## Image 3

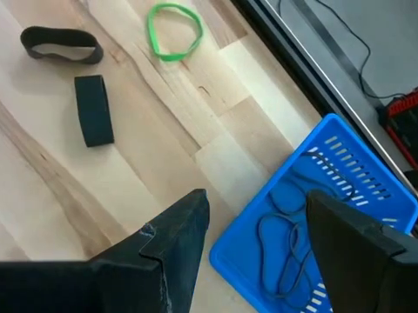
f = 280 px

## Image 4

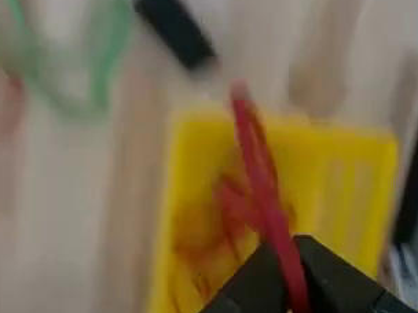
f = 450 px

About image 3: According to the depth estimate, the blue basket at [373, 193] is 243 mm from the camera.
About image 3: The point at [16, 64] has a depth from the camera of 230 mm.
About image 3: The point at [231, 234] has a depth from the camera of 187 mm.
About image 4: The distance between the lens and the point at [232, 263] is 268 mm.
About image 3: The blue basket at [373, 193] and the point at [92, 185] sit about 237 mm from each other.
